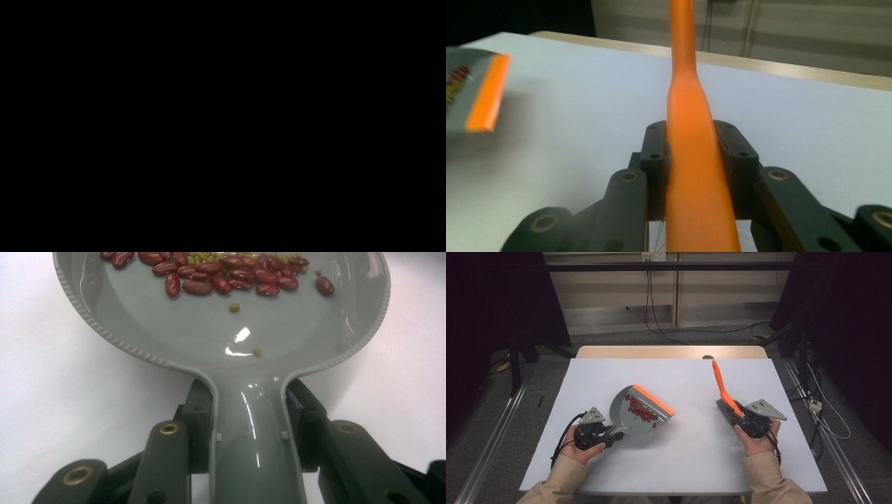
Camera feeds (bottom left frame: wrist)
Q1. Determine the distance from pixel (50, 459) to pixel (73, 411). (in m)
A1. 0.027 metres

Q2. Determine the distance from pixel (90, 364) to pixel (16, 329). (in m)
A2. 0.060 metres

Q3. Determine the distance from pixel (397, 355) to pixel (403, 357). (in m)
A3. 0.006 metres

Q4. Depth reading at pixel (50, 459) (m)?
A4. 0.119 metres

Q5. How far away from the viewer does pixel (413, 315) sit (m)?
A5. 0.220 metres

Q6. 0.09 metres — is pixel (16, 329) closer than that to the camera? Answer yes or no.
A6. No

